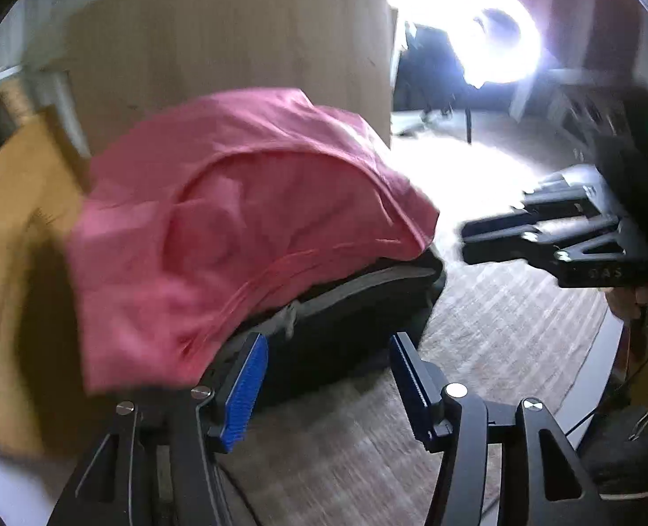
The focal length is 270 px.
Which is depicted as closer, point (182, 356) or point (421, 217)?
point (182, 356)

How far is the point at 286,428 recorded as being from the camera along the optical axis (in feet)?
0.79

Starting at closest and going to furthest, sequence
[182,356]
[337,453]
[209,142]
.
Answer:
[182,356] < [209,142] < [337,453]

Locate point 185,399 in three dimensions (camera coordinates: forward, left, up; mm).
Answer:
(67, 42, -41)

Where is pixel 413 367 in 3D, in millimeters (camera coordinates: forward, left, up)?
(87, -31, -37)

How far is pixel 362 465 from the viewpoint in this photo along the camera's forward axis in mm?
218

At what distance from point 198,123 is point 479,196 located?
21.24 inches

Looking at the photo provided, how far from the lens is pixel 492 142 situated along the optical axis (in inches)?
27.77

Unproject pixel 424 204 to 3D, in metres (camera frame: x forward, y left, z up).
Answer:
(0.190, -0.075, 0.043)

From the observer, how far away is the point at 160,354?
0.392 ft

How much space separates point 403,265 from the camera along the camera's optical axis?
0.632 ft

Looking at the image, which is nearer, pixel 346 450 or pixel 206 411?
pixel 206 411

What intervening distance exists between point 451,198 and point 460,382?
0.36m

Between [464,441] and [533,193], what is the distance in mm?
192

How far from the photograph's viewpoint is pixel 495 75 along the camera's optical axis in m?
0.51

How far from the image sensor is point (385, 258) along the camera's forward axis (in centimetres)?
18.7

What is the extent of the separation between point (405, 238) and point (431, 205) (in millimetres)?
39

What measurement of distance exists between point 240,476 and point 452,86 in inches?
41.33

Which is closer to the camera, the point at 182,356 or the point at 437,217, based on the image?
the point at 182,356

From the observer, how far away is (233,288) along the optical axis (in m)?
0.16

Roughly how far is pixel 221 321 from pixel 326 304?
6.7cm

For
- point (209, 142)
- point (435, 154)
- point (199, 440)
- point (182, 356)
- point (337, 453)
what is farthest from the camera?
point (435, 154)

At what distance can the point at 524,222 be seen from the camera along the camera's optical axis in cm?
14.6
